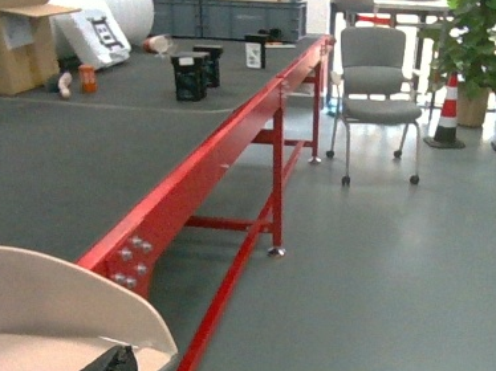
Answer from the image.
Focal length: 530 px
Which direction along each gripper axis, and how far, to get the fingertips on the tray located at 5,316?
Left: 20.4 centimeters; down: 13.3 centimeters; forward: 18.7 centimeters.
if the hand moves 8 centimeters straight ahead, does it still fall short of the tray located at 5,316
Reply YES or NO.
YES.
